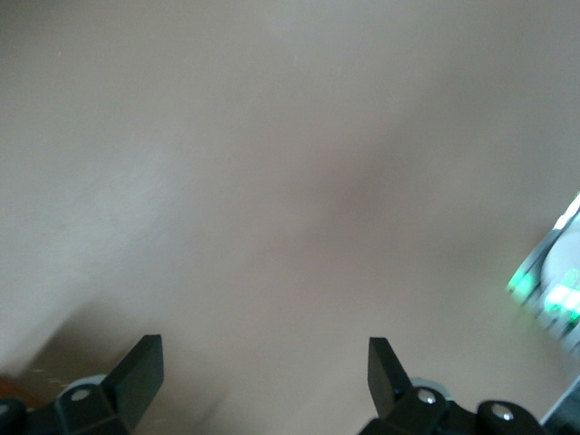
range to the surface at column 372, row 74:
529 mm
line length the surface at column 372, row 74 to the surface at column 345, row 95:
53 mm
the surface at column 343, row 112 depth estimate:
530 mm
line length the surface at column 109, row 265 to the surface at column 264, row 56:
377 mm
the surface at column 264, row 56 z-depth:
502 mm
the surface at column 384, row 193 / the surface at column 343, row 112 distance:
141 mm
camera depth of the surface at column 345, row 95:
527 mm
